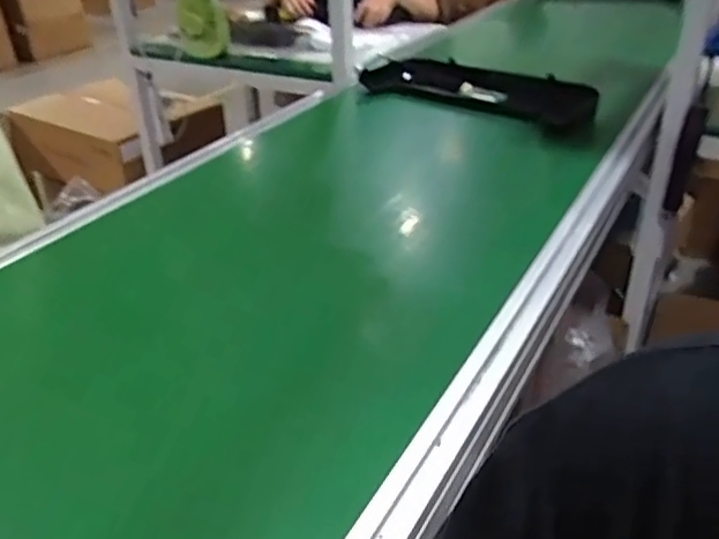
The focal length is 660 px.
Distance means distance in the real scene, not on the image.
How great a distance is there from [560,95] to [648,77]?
33.6 centimetres

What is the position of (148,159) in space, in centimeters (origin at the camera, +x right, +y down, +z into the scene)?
(-69.7, -36.2, 218.7)

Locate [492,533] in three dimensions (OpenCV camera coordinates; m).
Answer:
(0.040, 0.081, 0.203)

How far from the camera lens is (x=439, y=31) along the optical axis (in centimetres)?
195.5

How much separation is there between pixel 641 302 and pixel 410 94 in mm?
679

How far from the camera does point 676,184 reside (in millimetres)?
1287

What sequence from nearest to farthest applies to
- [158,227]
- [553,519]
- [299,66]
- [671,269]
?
[553,519]
[158,227]
[299,66]
[671,269]

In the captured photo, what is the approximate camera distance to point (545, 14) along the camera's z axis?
2322 millimetres

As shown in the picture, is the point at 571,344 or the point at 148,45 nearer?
the point at 571,344

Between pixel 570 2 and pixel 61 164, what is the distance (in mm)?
2002

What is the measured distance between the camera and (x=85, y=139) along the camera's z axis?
2.441 metres

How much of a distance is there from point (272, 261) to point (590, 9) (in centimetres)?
172.0

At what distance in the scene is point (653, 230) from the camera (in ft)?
4.499

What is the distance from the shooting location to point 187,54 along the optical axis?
1.842 metres

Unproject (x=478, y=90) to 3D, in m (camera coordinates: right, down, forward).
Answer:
(0.246, -0.371, 1.382)

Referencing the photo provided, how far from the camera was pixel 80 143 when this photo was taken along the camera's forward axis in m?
2.508

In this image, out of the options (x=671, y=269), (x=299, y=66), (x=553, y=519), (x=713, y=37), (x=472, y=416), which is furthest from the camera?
(x=671, y=269)

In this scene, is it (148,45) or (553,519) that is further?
(148,45)

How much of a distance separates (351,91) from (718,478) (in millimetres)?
1352

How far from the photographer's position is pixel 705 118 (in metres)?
1.213

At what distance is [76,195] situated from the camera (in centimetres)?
235.6

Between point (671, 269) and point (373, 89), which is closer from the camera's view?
point (373, 89)

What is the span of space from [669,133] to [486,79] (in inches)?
14.64
